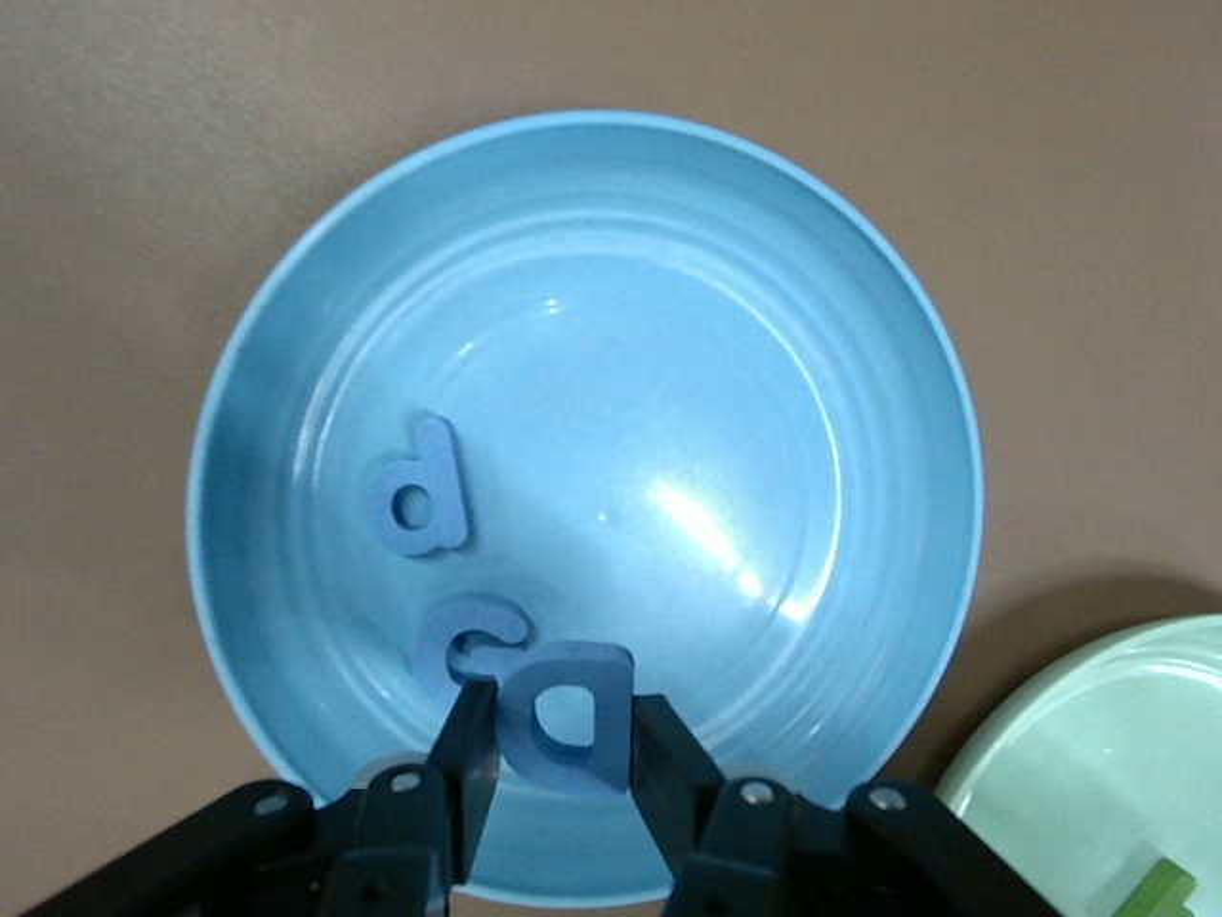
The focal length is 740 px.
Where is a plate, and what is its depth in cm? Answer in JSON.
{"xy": [694, 377], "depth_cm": 20.5}
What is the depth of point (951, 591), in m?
0.202
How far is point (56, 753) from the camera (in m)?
0.190
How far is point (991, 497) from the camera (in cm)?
23.1
